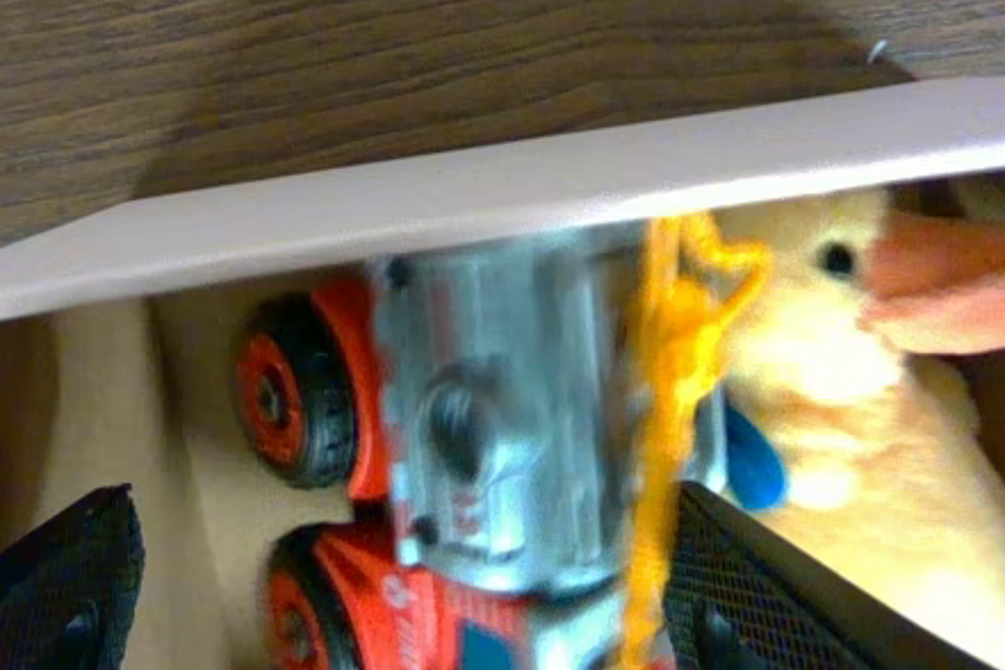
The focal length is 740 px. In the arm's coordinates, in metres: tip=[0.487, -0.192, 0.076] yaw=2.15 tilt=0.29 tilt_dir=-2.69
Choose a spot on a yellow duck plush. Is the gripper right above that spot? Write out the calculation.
Yellow duck plush: at (894, 283)
Where the gripper would land: (387, 348)
Gap right in the picture ≈ 0.087 m
Gap up in the picture ≈ 0.025 m
Picture right, in the arm's axes = (cos(yaw), sin(yaw)) = (cos(2.15), sin(2.15)) = (-0.547, 0.837)
Picture up, in the arm's axes = (-sin(yaw), cos(yaw)) = (-0.837, -0.547)
Move = gap right * picture right + gap up * picture up = 0.087 * (-0.547, 0.837) + 0.025 * (-0.837, -0.547) = (-0.069, 0.059) m
New position = tip + move = (0.487, -0.192) + (-0.069, 0.059) = (0.418, -0.133) m
Length of the move = sqrt((-0.069)^2 + 0.059^2) = 0.091 m
Lined up (within 0.02 m)? 0.091 >= 0.02, so no
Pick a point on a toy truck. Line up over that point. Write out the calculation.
Toy truck: at (488, 315)
Where the gripper would land: (387, 348)
Gap right in the picture ≈ 0.013 m
Gap up in the picture ≈ 0.024 m
Picture right, in the arm's axes = (cos(yaw), sin(yaw)) = (cos(2.15), sin(2.15)) = (-0.547, 0.837)
Picture up, in the arm's axes = (-sin(yaw), cos(yaw)) = (-0.837, -0.547)
Move = gap right * picture right + gap up * picture up = 0.013 * (-0.547, 0.837) + 0.024 * (-0.837, -0.547) = (-0.027, -0.002) m
New position = tip + move = (0.487, -0.192) + (-0.027, -0.002) = (0.460, -0.194) m
Length of the move = sqrt((-0.027)^2 + (-0.002)^2) = 0.027 m
Already lined up (within 0.02 m)? 0.027 >= 0.02, so no
